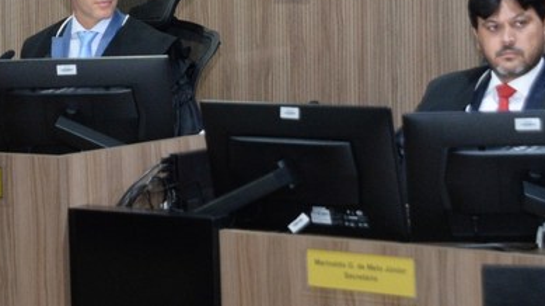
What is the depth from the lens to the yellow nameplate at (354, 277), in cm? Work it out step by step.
Opposite edges: (305, 267), (415, 279)
Physical span parallel to the image plane: about 21.5 cm
Apparent span = sqrt((415 - 305)^2 + (279 - 267)^2) = 111 px
Focal length: about 1440 px
Distance from the camera = focal length * physical span / apparent span = 1440 * 21.5 / 111 = 278.9 cm
